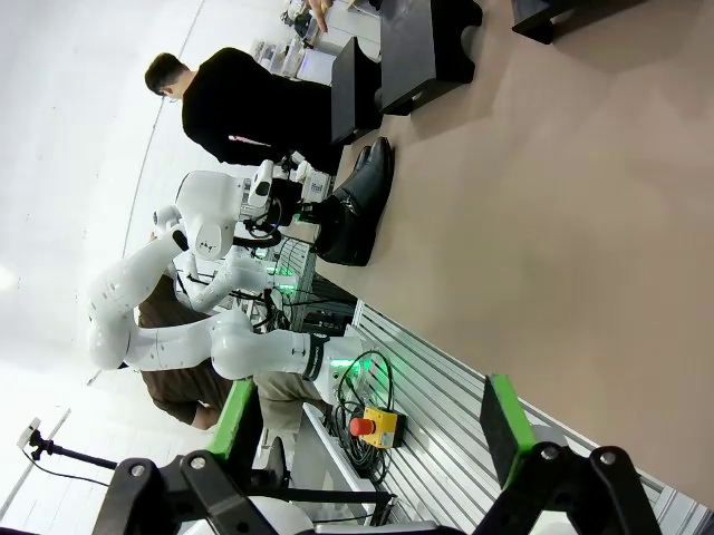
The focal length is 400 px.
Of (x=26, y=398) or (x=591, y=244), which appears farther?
(x=26, y=398)

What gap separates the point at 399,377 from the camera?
0.864m

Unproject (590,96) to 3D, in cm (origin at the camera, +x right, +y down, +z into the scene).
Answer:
(22.6, -17.4, 31.9)

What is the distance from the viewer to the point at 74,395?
3344mm

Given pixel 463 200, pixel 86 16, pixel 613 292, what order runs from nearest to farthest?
pixel 613 292 → pixel 463 200 → pixel 86 16

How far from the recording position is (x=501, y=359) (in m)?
0.385

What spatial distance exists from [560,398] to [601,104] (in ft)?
0.881

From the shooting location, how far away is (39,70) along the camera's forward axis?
3.802m

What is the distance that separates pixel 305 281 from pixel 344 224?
1.310 meters

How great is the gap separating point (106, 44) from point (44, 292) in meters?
3.433

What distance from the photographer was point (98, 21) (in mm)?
4029

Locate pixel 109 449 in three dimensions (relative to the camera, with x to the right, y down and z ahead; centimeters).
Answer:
(-215.2, 150.8, 281.8)

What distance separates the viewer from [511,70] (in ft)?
1.483

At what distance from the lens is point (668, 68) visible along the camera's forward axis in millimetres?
228

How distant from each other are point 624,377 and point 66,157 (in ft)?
18.699

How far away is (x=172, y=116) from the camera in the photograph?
4520 mm

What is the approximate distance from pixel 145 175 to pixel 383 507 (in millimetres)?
4895

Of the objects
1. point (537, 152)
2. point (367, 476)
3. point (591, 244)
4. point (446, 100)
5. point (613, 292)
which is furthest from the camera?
point (367, 476)

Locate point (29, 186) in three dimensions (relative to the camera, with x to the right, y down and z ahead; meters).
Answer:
(-4.244, -1.157, 3.898)

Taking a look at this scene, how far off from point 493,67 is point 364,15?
408.2 centimetres

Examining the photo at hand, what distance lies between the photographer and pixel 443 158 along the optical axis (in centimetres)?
59.3

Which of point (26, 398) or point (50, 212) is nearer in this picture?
point (26, 398)

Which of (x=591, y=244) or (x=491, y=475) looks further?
(x=491, y=475)
